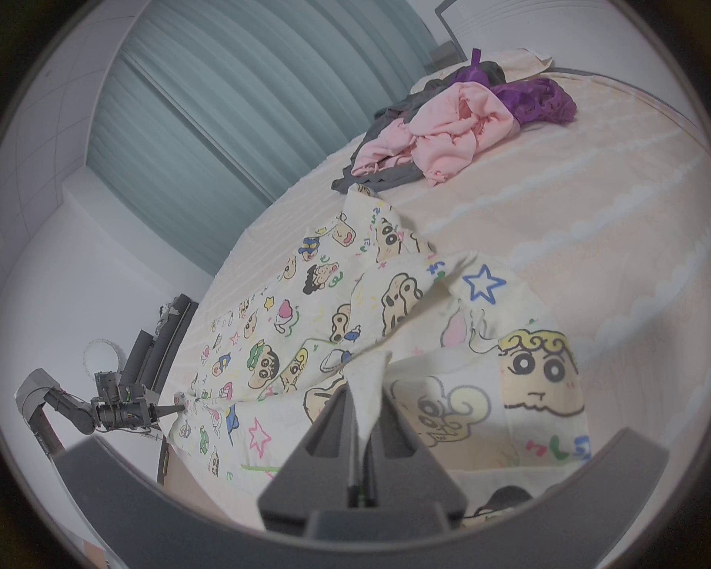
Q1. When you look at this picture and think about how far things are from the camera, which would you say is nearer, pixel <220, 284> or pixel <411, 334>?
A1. Pixel <411, 334>

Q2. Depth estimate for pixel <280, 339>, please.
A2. 22.2 cm

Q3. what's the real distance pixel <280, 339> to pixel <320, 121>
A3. 151.1 cm

